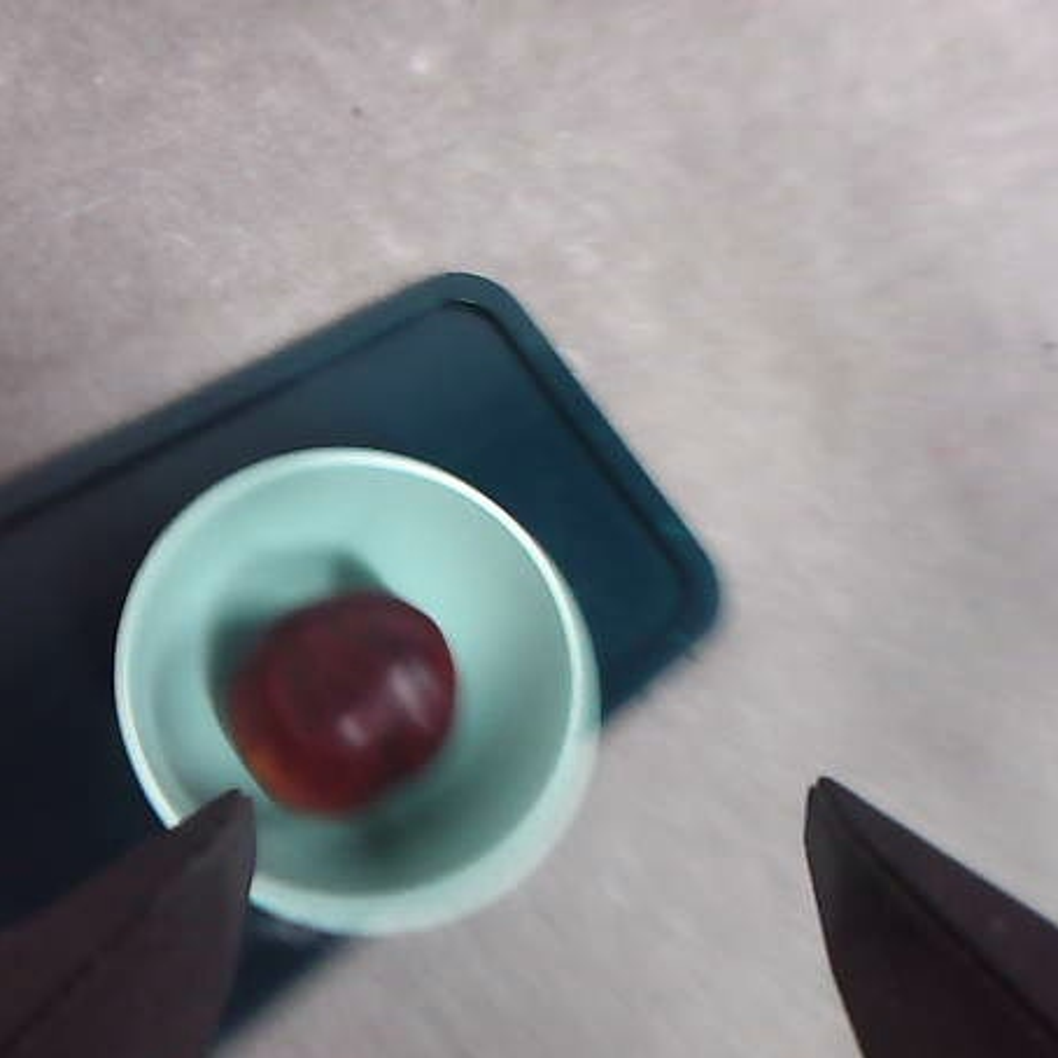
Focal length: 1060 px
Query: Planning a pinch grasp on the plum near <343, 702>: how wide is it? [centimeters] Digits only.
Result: 6.4
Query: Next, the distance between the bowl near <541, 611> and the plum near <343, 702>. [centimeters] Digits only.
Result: 6.2
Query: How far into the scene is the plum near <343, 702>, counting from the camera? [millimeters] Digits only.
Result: 286
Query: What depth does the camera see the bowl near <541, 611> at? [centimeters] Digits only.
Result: 30.5
